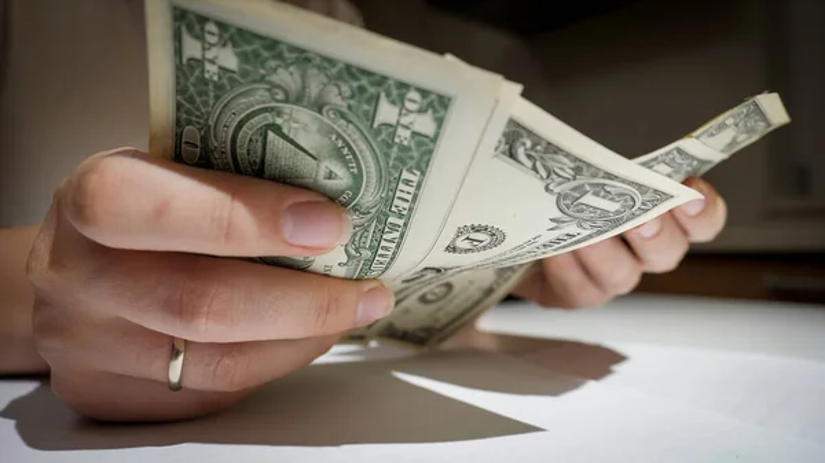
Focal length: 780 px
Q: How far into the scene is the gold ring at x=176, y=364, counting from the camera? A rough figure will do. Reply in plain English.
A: Somewhere near 24 centimetres.
